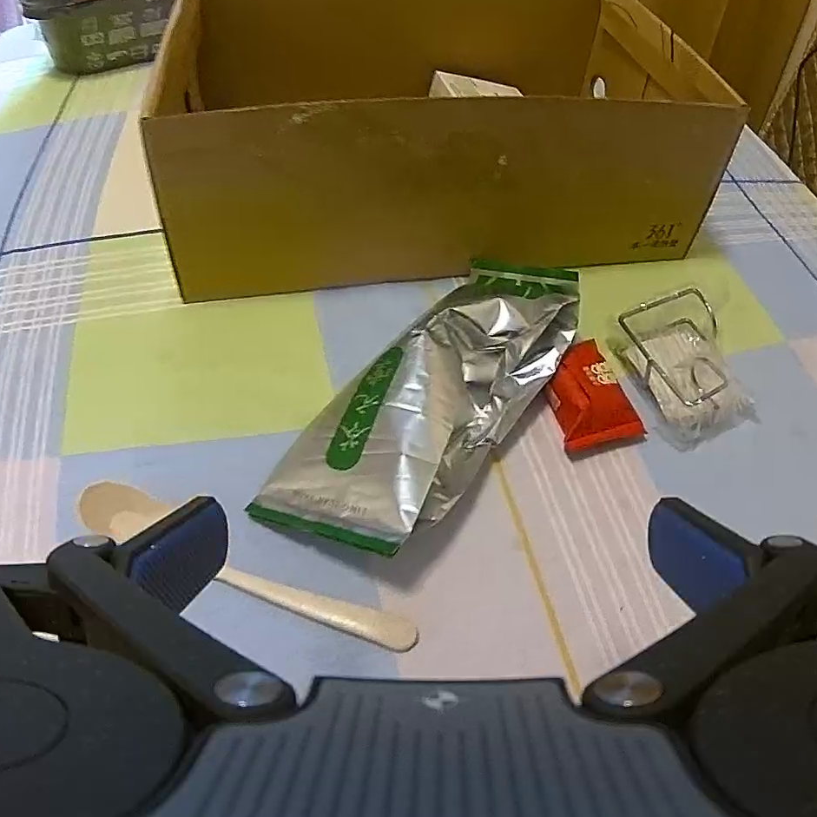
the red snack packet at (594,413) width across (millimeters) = 37
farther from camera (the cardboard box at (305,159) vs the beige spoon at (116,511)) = cardboard box
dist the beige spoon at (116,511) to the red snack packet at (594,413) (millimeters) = 232
